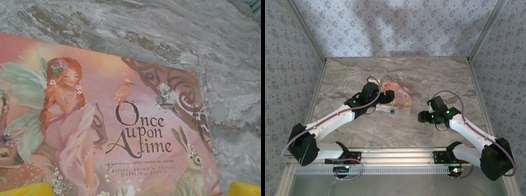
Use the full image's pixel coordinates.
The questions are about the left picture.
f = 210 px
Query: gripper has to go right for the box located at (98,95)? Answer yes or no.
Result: No
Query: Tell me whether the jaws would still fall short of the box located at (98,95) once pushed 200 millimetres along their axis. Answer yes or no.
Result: No
